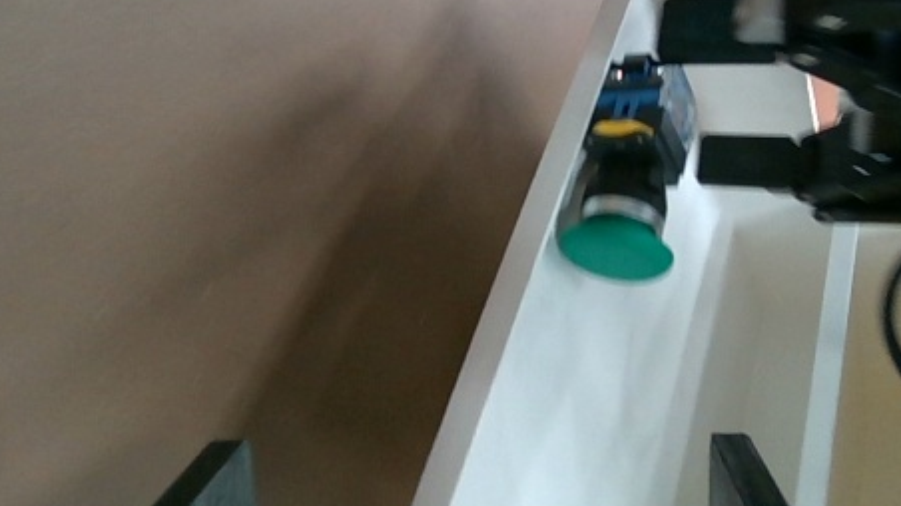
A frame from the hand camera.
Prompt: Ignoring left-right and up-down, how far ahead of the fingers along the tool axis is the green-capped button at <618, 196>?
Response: Looks like 9.3 centimeters.

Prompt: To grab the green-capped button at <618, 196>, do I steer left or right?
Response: Pretty sure it's right.

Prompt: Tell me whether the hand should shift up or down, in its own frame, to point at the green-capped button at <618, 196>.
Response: It's up in the gripper's frame.

